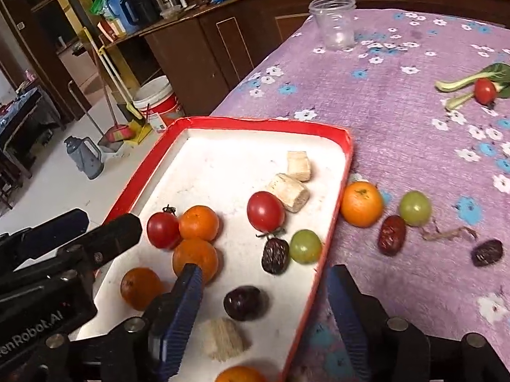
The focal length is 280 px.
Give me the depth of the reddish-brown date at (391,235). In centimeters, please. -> 18.9 centimeters
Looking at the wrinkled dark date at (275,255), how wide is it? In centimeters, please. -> 2.1 centimeters
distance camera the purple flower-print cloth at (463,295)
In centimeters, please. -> 15.6 centimeters
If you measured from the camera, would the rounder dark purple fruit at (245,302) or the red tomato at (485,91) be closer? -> The rounder dark purple fruit
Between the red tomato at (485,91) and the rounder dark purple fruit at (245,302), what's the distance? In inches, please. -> 13.5 inches
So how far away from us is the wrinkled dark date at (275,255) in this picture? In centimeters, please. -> 20.4 centimeters
